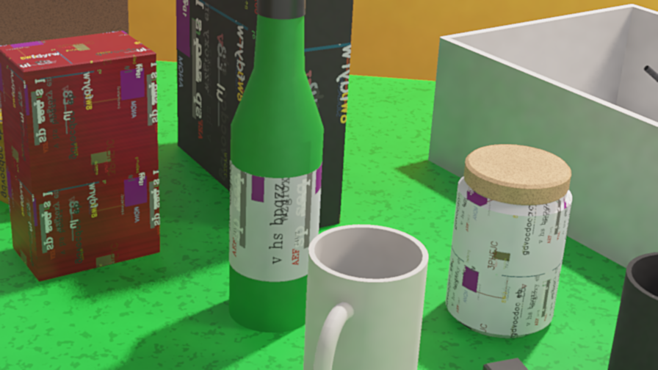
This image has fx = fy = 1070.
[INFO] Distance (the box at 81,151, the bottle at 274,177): 157 mm
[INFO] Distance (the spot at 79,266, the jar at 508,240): 313 mm
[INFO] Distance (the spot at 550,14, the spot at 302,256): 758 mm
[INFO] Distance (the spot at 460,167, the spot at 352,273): 342 mm
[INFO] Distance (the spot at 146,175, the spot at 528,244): 282 mm
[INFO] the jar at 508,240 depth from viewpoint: 694 mm
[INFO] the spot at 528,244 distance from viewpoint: 695 mm
